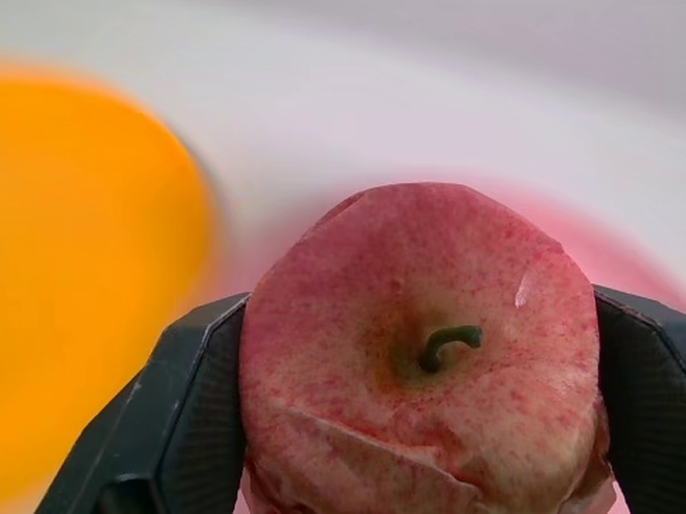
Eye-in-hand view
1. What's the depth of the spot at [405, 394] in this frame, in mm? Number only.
75
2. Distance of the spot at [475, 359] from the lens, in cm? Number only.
7.7
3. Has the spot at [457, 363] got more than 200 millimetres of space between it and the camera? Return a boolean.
False
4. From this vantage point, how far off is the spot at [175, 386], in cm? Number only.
6.6
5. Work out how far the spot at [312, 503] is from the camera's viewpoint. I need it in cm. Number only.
7.0
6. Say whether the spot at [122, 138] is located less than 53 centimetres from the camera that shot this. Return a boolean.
True
